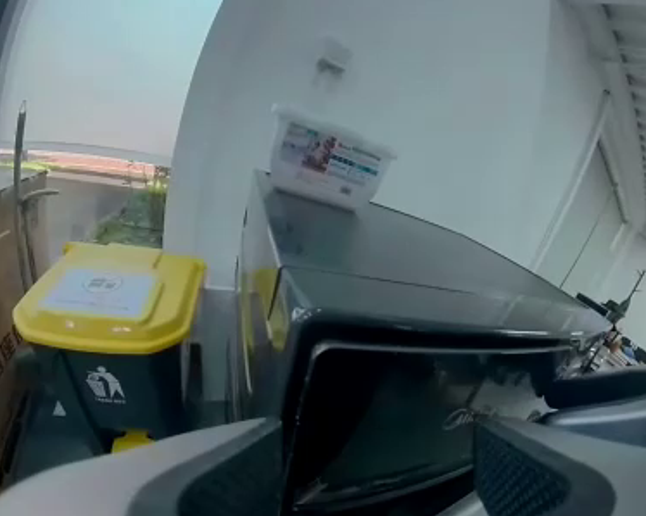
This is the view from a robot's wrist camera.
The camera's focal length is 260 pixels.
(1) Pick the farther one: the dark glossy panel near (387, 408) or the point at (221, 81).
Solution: The point at (221, 81)
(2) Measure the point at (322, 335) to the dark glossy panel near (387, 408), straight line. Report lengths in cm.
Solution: Roughly 4.7 centimetres
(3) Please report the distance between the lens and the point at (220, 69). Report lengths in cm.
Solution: Roughly 64.1 centimetres
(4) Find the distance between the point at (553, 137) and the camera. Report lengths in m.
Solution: Roughly 1.160 metres
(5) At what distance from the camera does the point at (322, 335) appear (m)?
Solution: Roughly 0.093 metres
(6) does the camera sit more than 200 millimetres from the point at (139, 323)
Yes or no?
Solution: Yes
